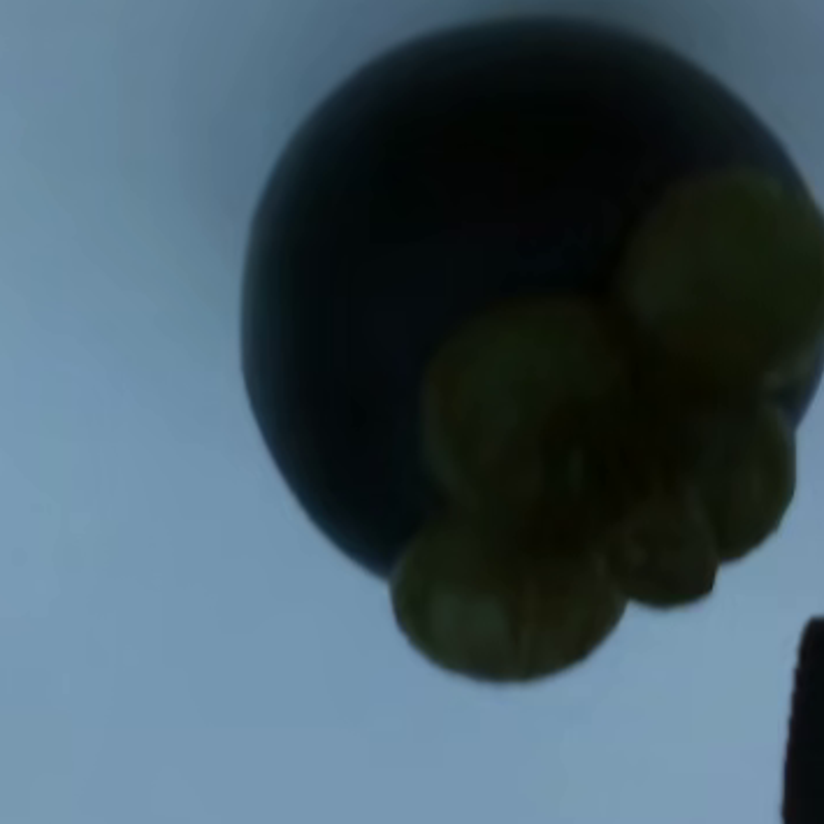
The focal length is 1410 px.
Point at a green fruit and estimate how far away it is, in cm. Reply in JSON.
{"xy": [734, 265], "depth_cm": 14.4}
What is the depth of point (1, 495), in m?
0.219
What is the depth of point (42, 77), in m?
0.198
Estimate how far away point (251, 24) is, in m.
0.194
